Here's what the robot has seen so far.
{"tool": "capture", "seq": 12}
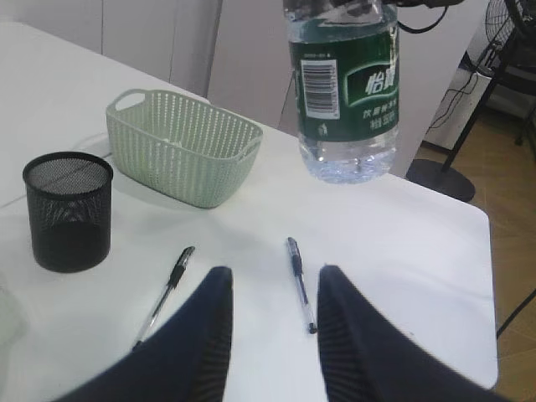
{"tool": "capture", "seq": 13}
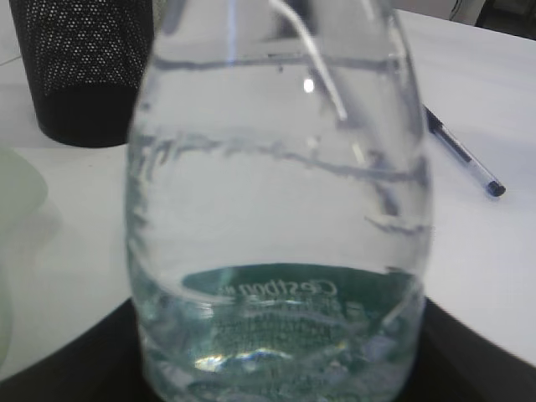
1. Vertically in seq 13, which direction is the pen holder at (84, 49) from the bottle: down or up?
Up
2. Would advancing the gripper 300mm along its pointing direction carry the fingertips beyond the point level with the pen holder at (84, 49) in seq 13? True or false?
True
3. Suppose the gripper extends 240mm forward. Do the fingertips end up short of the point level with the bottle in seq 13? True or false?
False
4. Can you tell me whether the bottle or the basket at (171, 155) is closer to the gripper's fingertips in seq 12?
The bottle
